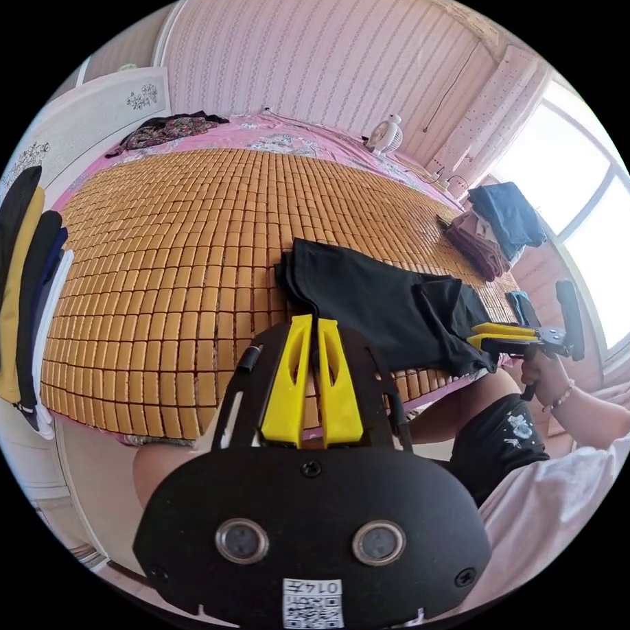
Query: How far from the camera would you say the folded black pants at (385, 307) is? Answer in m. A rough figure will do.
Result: 0.34 m.
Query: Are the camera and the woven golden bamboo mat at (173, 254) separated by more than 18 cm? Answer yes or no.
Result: Yes.
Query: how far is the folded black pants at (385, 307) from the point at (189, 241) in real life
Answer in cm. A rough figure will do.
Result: 39 cm.
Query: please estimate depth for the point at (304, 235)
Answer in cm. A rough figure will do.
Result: 40 cm.
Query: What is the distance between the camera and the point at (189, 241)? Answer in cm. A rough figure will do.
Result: 31 cm.
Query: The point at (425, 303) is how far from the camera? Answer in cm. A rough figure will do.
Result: 36 cm.
